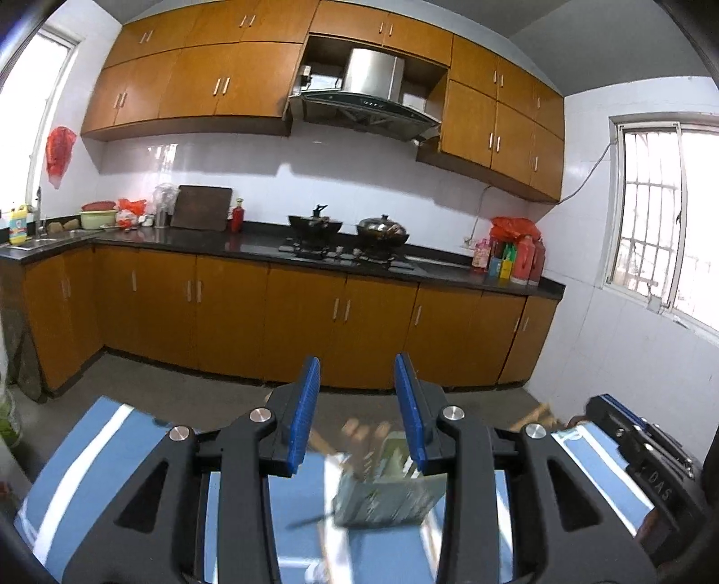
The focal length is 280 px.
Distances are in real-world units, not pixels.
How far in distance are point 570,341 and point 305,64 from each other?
265.3cm

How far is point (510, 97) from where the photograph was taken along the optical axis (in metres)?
1.392

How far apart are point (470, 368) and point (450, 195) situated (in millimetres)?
1253

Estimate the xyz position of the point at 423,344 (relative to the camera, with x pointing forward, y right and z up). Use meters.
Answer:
(1.556, 0.375, -0.307)

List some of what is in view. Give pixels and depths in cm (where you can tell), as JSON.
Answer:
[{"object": "thin dark stick", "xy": [310, 521], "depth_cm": 27.5}, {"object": "pale green rectangular utensil holder", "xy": [386, 490], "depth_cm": 24.3}, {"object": "dark kitchen worktop", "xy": [260, 243]}, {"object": "stove", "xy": [335, 254], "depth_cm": 149.0}]

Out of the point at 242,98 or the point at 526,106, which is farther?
the point at 526,106

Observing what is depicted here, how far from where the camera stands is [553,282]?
173.6 centimetres

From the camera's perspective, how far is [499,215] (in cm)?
202.2

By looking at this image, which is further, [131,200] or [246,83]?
[131,200]

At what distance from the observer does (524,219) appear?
1954 mm

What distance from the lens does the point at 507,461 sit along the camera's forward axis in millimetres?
63

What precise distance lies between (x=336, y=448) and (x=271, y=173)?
168.5cm

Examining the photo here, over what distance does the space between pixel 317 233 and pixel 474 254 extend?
1.248 meters

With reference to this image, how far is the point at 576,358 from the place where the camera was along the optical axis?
1.430 metres

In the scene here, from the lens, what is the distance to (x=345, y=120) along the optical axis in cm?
152.0

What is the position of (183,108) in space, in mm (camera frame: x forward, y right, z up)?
(1116, -1034, 1081)

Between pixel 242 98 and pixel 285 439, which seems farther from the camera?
pixel 242 98

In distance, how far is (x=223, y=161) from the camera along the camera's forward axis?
159.4 centimetres
